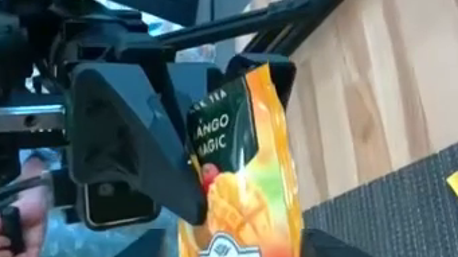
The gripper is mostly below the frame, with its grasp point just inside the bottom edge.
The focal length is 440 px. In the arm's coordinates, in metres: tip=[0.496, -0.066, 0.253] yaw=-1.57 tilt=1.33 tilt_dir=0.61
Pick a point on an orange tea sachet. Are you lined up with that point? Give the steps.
Orange tea sachet: at (243, 194)
Where the gripper would land, going straight down: right of the image
Error right in the image ≈ -0.019 m
Error up in the image ≈ 0.029 m
Image right, in the arm's axes = (cos(yaw), sin(yaw)) = (cos(-1.57), sin(-1.57)) = (0.001, -1.000)
Image up, in the arm's axes = (-sin(yaw), cos(yaw)) = (1.000, 0.001)
Move = error right * image right + error up * image up = -0.019 * (0.001, -1.000) + 0.029 * (1.000, 0.001) = (0.029, 0.019) m
New position = tip + move = (0.496, -0.066) + (0.029, 0.019) = (0.525, -0.047) m
Distance to move = sqrt(0.029^2 + 0.019^2) = 0.035 m
Lined up (within 0.02 m)? 0.035 >= 0.02, so no
